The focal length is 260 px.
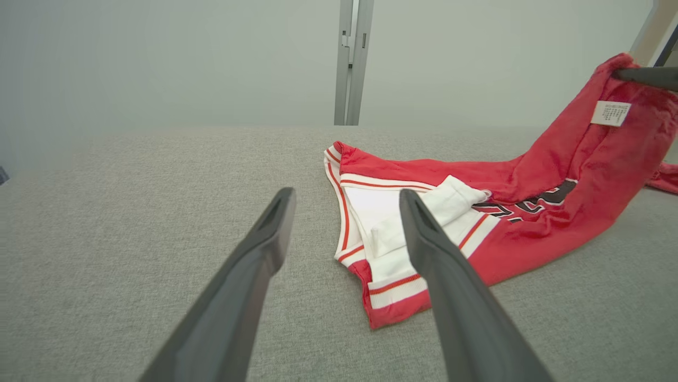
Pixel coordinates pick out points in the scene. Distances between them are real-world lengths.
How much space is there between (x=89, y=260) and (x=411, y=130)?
0.465 m

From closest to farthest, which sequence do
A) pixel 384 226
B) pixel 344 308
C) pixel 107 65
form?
pixel 344 308 → pixel 384 226 → pixel 107 65

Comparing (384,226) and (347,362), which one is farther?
(384,226)

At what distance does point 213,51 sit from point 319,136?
1.427 ft

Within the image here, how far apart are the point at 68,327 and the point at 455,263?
25.1 centimetres

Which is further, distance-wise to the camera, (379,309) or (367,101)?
(367,101)

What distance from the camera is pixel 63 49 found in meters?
0.574

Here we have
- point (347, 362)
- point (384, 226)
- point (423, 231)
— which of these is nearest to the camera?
point (423, 231)

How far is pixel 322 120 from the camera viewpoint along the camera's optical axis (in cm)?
78.7

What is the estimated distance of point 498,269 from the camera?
0.223m

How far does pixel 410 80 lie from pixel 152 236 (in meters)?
0.736

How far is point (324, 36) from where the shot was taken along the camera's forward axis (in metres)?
0.663

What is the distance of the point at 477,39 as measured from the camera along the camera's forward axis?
2.360 ft

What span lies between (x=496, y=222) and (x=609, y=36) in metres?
1.016

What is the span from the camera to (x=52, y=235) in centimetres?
22.4

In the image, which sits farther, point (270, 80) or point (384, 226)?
point (270, 80)

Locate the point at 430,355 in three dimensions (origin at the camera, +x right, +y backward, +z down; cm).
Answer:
(6.5, -17.6, 12.1)

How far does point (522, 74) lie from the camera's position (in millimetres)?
800

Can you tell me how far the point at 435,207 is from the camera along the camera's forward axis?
0.248 meters

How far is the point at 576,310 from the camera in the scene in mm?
209

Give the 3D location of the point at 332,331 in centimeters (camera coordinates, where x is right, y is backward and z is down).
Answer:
(-0.4, -18.2, 10.6)

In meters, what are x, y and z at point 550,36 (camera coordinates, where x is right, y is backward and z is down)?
(0.637, -0.745, -0.437)

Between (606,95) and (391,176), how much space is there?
0.254 m
